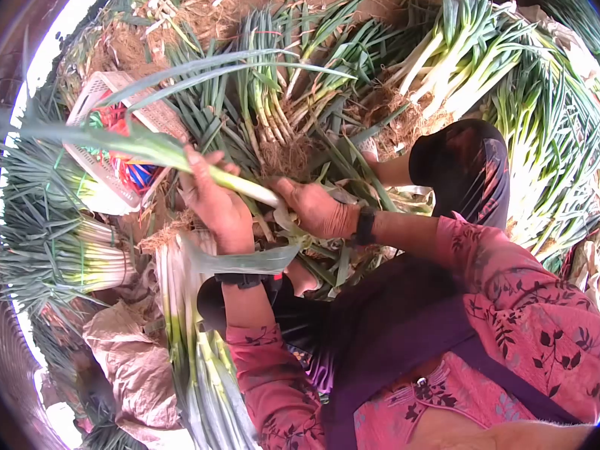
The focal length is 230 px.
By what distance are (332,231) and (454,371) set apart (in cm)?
26.0

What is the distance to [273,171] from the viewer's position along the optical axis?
74.5 centimetres

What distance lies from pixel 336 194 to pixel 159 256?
58.9 centimetres

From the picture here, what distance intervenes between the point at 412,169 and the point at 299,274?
45.1 cm

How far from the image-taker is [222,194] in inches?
10.94

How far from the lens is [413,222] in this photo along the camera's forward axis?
1.043 feet

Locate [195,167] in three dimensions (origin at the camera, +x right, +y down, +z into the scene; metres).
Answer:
(-0.135, -0.074, 0.268)

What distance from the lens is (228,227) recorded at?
27.7 centimetres

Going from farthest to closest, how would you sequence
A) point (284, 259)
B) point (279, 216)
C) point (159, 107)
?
1. point (159, 107)
2. point (279, 216)
3. point (284, 259)

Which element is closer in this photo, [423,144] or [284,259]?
[284,259]

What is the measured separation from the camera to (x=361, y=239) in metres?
0.343

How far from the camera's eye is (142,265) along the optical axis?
1074 millimetres

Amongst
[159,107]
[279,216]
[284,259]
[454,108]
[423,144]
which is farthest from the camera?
[159,107]

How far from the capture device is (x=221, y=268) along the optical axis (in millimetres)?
270

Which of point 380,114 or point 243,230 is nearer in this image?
point 243,230

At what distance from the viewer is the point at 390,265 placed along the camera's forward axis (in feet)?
1.477

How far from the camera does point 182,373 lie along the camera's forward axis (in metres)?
0.489

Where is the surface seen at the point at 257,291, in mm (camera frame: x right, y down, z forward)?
(-60, 93, 311)

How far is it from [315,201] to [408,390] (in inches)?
11.57

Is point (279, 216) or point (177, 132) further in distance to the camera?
point (177, 132)

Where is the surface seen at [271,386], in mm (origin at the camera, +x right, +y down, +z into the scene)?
(-42, 226, 262)

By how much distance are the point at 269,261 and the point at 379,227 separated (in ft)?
0.554

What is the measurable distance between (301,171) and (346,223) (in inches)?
16.55
